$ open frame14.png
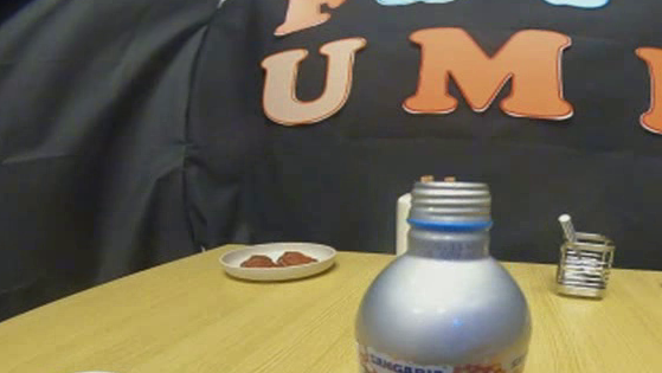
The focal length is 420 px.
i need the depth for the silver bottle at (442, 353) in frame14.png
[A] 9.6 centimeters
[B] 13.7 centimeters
A

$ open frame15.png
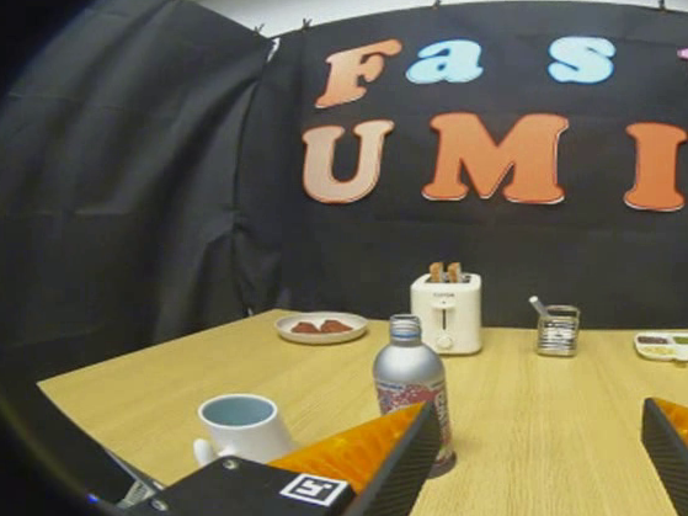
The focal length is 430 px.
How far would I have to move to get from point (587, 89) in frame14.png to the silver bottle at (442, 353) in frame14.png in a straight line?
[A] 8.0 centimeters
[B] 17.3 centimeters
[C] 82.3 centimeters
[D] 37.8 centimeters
C

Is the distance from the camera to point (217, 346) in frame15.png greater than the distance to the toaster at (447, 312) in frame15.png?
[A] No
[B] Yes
B

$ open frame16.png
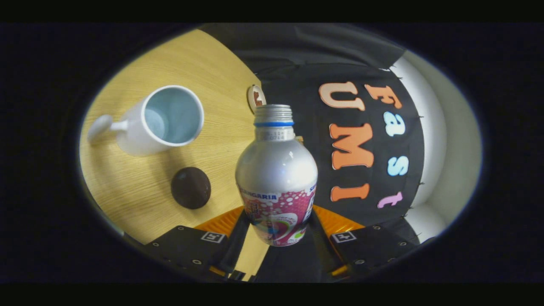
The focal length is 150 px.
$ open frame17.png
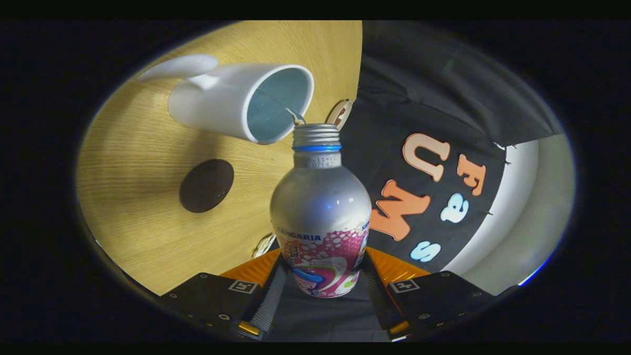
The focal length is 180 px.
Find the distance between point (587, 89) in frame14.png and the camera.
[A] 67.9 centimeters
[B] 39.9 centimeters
A

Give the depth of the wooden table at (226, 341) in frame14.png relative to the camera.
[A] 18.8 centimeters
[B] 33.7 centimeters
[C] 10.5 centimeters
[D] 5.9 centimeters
B

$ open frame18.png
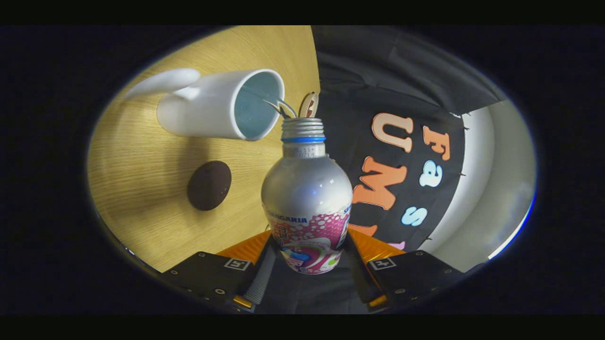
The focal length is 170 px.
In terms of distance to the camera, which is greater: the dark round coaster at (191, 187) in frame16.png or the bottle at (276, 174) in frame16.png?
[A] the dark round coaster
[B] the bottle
A

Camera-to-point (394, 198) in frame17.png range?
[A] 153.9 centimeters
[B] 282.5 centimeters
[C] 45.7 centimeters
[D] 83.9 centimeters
D

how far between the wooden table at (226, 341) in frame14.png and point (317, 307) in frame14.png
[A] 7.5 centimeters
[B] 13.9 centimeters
B

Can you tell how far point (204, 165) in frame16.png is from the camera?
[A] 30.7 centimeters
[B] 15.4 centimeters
A

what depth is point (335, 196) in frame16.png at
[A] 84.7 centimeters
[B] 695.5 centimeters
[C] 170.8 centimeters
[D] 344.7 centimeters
A

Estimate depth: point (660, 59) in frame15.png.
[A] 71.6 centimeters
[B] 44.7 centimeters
A

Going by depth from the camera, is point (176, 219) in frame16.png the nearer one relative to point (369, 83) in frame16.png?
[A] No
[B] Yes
B

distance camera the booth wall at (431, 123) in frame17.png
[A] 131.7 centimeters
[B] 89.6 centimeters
B

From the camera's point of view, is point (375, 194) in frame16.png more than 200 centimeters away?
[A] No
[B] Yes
A

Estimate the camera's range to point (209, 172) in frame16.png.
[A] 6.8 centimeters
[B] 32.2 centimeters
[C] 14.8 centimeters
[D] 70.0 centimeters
B

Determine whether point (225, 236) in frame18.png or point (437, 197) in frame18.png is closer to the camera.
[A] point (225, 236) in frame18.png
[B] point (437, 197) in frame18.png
A

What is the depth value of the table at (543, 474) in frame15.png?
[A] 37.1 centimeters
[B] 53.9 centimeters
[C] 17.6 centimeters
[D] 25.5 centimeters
D

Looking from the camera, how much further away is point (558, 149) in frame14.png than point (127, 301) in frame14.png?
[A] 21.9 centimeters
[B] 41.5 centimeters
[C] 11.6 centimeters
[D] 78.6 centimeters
A

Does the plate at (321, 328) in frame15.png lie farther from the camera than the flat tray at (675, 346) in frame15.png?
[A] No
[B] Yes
B

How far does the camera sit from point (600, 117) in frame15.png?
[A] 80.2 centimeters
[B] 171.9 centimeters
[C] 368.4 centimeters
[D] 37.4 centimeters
A

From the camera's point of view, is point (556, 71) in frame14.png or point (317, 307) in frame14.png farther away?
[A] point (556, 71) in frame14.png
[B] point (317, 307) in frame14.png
A

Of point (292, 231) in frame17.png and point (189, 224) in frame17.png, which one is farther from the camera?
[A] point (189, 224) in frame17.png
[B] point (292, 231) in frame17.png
A

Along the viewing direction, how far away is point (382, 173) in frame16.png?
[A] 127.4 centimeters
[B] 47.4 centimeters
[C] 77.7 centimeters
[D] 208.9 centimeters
C

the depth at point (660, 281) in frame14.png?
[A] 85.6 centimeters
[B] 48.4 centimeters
B

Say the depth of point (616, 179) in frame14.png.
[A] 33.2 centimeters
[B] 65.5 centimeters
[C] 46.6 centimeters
B

